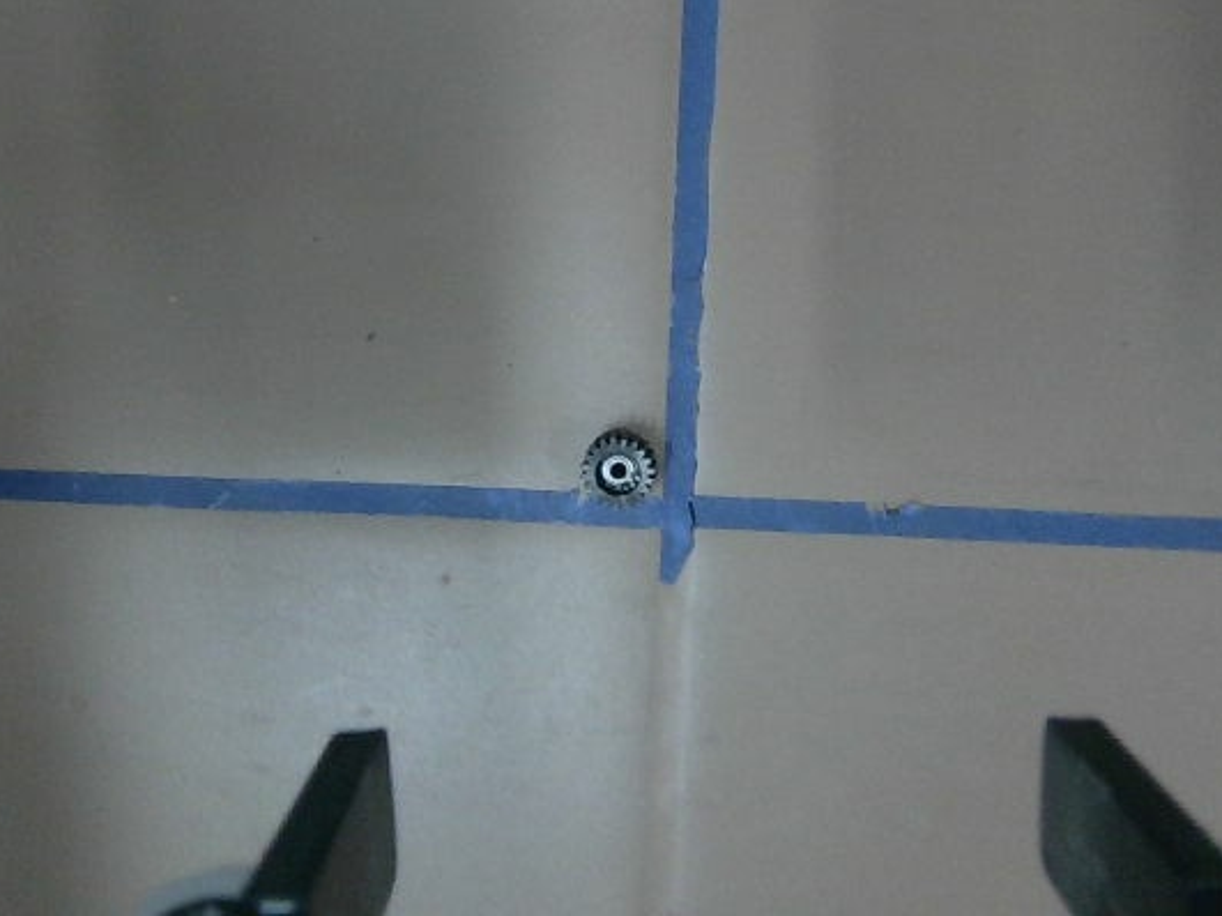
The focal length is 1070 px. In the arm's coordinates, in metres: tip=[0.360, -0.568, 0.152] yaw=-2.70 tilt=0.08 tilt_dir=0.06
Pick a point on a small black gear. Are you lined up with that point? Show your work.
Small black gear: at (617, 472)
Going straight down, the gripper lands at: (714, 514)
Error right in the image ≈ -0.028 m
Error up in the image ≈ 0.013 m
Image right, in the arm's axes = (cos(yaw), sin(yaw)) = (cos(-2.70), sin(-2.70)) = (-0.904, -0.427)
Image up, in the arm's axes = (-sin(yaw), cos(yaw)) = (0.427, -0.904)
Move = error right × image right + error up × image up = -0.028 × (-0.904, -0.427) + 0.013 × (0.427, -0.904) = (0.031, 0.000) m
Goal = tip + move = (0.360, -0.568) + (0.031, 0.000) = (0.391, -0.568) m
Distance to move = √(0.031² + 0.000²) = 0.031 m
Lined up (within 0.02 m)? 0.031 ≥ 0.02, so no
